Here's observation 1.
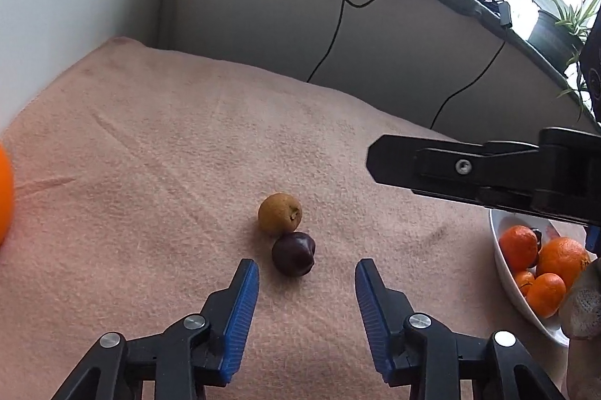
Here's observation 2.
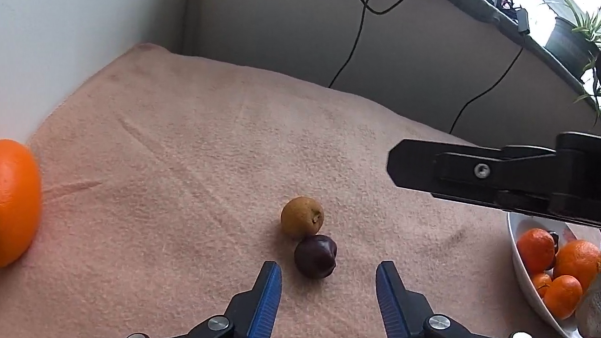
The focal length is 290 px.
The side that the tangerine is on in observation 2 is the right.
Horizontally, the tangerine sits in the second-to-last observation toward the right.
